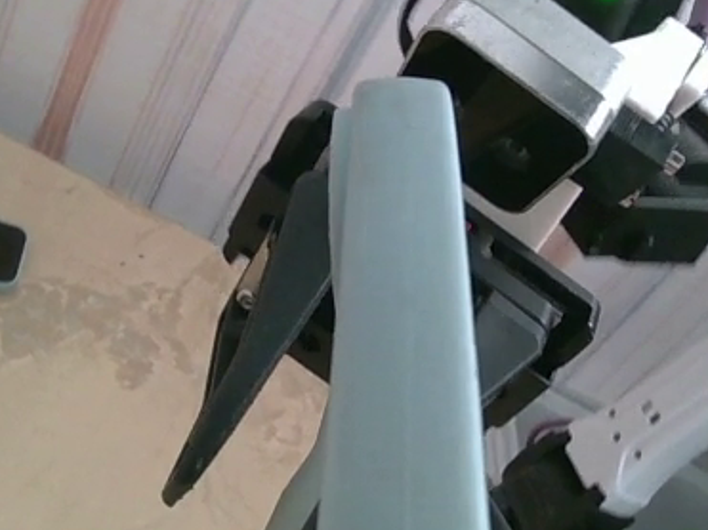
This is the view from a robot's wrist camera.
- farther from camera: the spot at pixel (531, 44) than the spot at pixel (111, 313)?
= No
- Looking at this photo, what's the depth of the spot at pixel (165, 279), in inches? Just the number.
= 26.9
- How far is the spot at pixel (430, 75) from me, looking through this camera, in inches? Just the number.
= 6.1
- Along the viewing direction, how far away is the spot at pixel (527, 366), in inches? Just the number.
= 7.9
